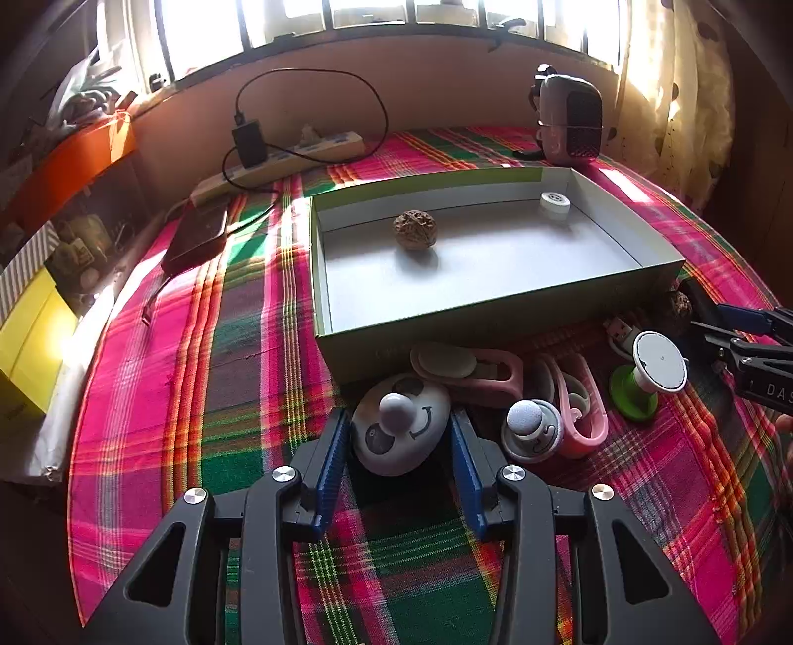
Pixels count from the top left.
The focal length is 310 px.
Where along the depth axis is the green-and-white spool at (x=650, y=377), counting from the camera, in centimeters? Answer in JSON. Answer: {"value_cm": 9.4}
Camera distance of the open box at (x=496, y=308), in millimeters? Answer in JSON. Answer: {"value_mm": 127}
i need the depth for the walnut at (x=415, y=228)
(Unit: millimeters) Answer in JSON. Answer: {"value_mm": 189}
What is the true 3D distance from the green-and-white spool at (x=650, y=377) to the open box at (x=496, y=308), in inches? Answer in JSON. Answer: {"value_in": 3.0}
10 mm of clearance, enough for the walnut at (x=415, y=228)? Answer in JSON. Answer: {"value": false}
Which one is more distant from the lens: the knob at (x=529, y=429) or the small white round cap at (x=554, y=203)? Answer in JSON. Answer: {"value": "small white round cap"}
